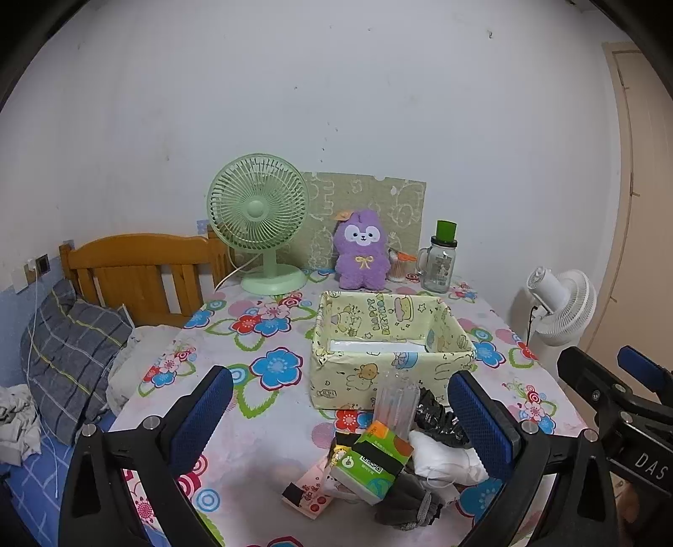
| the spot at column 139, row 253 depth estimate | 68.8 cm |
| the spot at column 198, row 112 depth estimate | 54.2 cm |
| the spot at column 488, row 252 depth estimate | 75.8 cm |
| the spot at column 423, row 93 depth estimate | 54.5 cm |
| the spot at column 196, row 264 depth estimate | 73.4 cm |
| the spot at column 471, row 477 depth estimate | 18.1 cm |
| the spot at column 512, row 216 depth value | 70.3 cm |
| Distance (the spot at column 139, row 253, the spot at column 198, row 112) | 50.2 cm |
